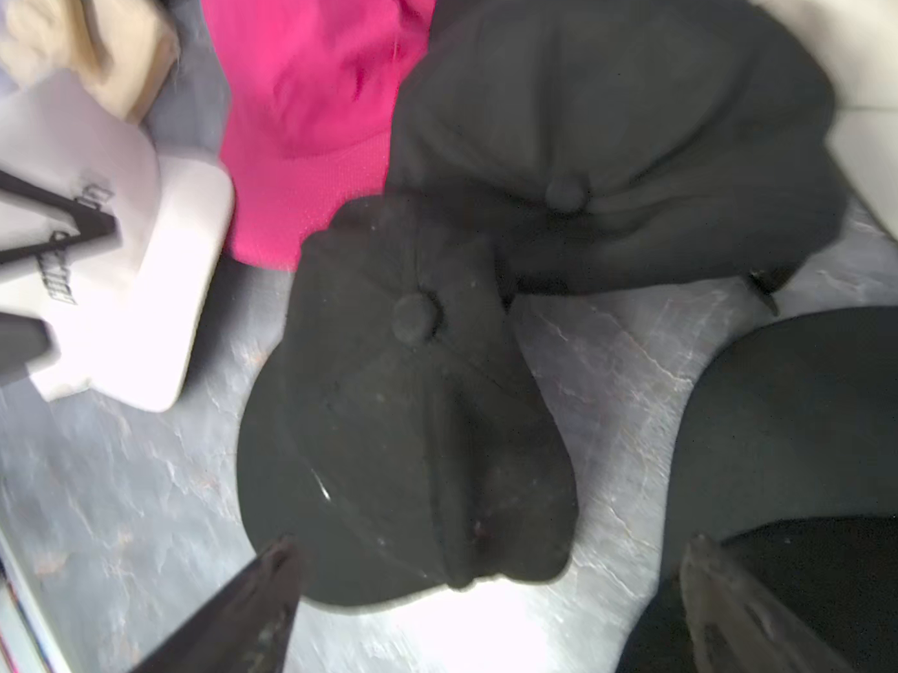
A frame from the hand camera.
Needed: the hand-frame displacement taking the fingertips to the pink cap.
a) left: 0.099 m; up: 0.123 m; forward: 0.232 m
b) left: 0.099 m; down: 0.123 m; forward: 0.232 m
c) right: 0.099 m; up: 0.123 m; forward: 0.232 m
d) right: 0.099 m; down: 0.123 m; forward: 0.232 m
a)
